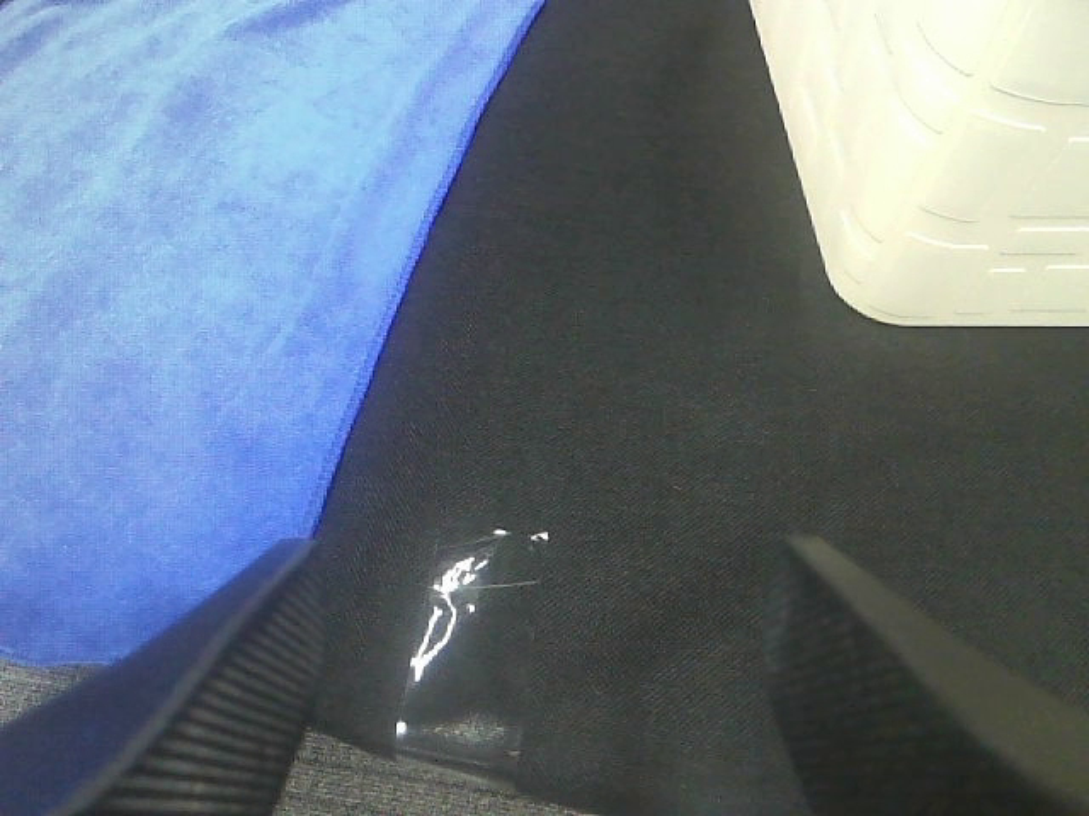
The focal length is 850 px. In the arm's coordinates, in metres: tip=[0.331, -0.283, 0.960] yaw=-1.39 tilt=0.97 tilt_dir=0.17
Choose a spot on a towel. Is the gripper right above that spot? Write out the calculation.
Towel: pixel (189, 288)
Where the gripper would land: below the image
Offset right in the image ≈ -0.162 m
Offset up in the image ≈ 0.228 m
Image right, in the arm's axes = (cos(yaw), sin(yaw)) = (cos(-1.39), sin(-1.39)) = (0.180, -0.984)
Image up, in the arm's axes = (-sin(yaw), cos(yaw)) = (0.984, 0.180)
Move = offset right * image right + offset up * image up = -0.162 * (0.180, -0.984) + 0.228 * (0.984, 0.180) = (0.195, 0.200) m
Goal = tip + move = (0.331, -0.283) + (0.195, 0.200) = (0.526, -0.083) m
Distance to move = sqrt(0.195^2 + 0.200^2) = 0.279 m
Lined up (within 0.02 m)? 0.279 >= 0.02, so no
